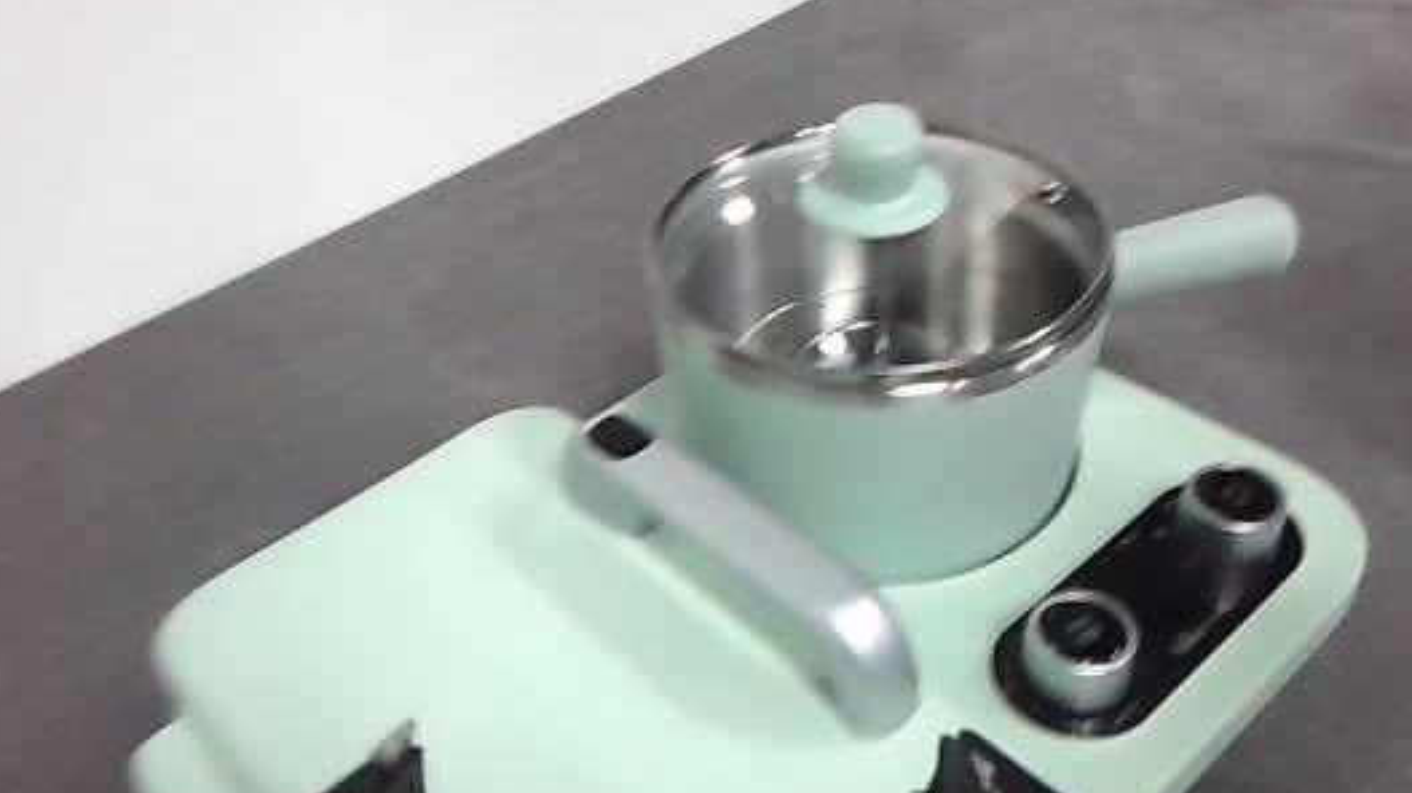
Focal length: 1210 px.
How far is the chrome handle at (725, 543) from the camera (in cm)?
37.9
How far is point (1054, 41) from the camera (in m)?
0.839
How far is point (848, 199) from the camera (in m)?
0.400
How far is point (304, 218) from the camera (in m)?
0.732
